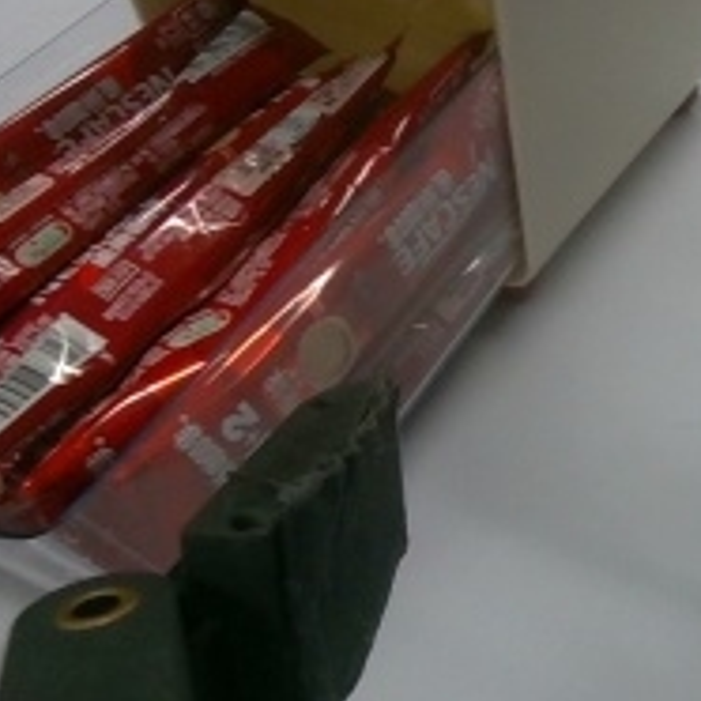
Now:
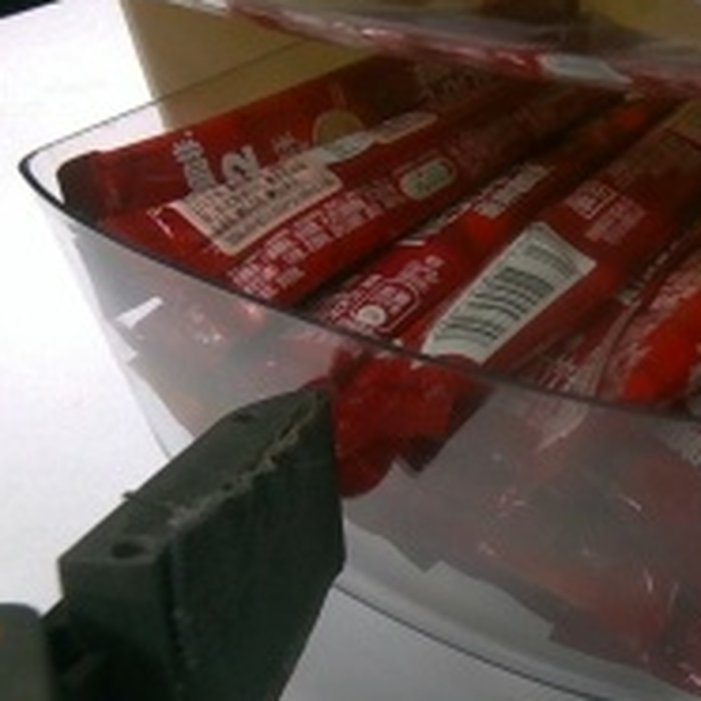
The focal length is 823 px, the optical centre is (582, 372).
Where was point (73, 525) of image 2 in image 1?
hidden
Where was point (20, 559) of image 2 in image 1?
hidden
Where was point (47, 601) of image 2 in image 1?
hidden
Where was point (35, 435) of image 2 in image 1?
hidden
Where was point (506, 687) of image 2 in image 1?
hidden
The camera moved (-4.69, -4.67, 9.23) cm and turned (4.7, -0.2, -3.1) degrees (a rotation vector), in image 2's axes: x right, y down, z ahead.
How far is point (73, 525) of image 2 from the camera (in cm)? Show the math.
In image 1: hidden, so can't triangulate
Depth ≈ 17.4 cm
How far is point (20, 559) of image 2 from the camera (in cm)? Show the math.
In image 1: hidden, so can't triangulate
Depth ≈ 16.8 cm
